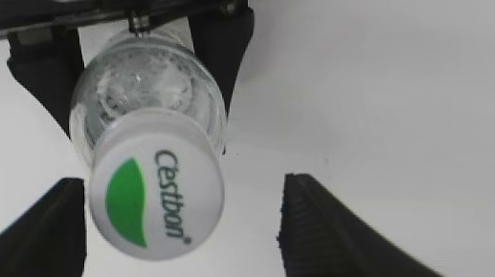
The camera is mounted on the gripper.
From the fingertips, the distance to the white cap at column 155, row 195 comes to 2 cm.
